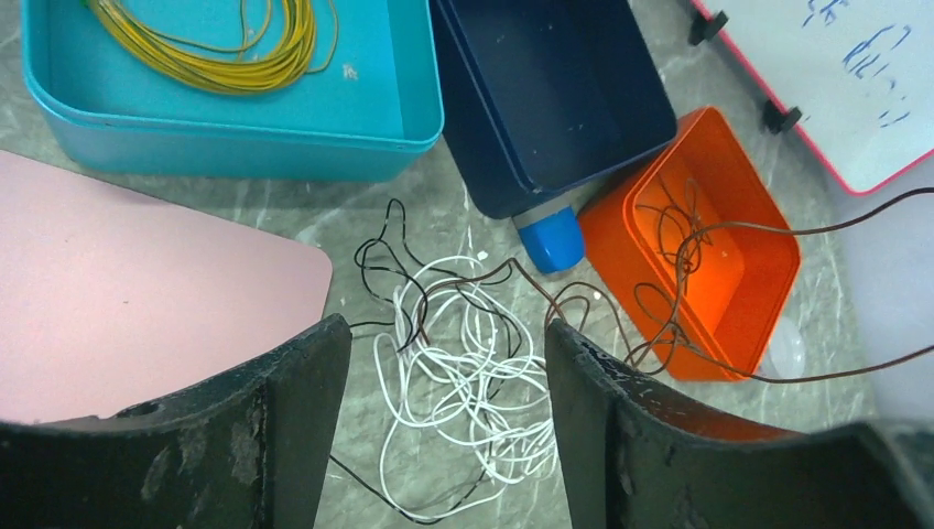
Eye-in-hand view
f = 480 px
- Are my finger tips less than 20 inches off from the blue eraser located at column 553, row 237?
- yes
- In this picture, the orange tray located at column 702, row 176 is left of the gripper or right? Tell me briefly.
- Right, as far as I can tell.
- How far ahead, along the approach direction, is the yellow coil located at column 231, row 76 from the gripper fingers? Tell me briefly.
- 6.4 inches in the pointing direction.
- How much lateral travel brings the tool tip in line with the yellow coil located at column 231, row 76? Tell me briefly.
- Estimate: 4.9 inches left.
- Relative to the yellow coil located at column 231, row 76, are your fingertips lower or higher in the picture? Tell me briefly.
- In the picture, the fingertips appear lower than the yellow coil located at column 231, row 76.
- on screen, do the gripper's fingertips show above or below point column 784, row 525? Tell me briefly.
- In the picture, the gripper's fingertips are above point column 784, row 525.
